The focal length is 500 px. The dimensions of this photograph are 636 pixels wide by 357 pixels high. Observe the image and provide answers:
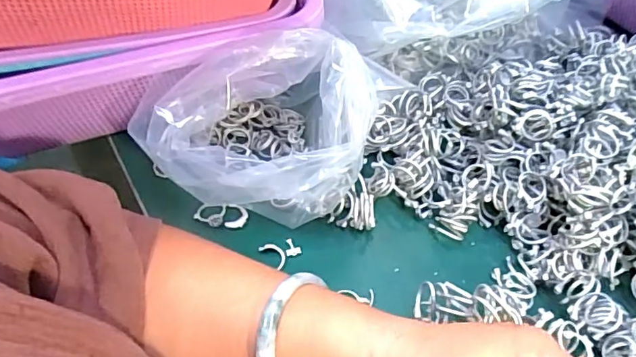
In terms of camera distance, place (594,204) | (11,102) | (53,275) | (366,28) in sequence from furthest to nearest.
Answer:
(366,28), (11,102), (594,204), (53,275)

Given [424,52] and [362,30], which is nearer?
[362,30]

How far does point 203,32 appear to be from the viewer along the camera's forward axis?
382 millimetres

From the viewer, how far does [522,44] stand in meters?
0.458

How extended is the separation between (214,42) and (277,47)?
0.165ft

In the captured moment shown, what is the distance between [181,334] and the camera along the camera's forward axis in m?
0.269

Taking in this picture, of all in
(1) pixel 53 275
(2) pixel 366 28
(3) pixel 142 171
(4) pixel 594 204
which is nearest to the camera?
(1) pixel 53 275

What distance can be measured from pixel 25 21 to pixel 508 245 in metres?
0.361

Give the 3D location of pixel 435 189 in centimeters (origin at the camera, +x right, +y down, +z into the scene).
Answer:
(9.2, 0.9, 38.1)

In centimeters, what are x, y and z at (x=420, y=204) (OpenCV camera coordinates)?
(7.9, 2.0, 37.5)

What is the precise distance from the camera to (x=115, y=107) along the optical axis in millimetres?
407

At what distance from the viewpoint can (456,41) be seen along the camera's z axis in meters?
0.459

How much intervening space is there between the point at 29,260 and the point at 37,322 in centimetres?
4.2

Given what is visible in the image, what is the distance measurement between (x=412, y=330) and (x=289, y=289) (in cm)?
7.0

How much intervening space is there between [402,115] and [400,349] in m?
0.240

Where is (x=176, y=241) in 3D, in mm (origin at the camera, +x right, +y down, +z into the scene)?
(-82, 38, 303)

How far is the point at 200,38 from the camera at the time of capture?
376 mm

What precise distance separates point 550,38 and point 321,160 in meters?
0.259

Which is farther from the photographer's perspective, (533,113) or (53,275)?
(533,113)

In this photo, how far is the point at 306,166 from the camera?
340 mm

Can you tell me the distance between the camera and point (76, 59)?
1.202 feet

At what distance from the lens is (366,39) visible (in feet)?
1.335
